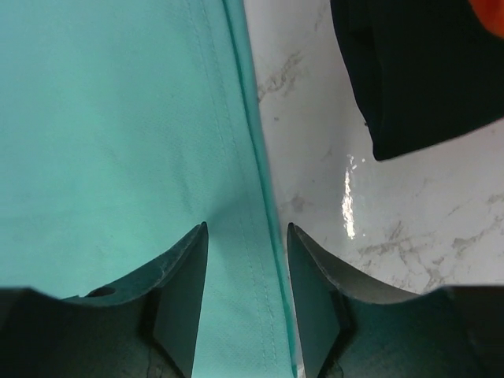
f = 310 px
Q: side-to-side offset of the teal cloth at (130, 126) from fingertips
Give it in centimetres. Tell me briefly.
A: Should be 5.7 cm to the left.
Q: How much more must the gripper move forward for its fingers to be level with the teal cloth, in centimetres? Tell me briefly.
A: Around 4.1 cm to go.
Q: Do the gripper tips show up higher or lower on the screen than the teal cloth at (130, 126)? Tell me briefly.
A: The gripper tips are lower in the photo.
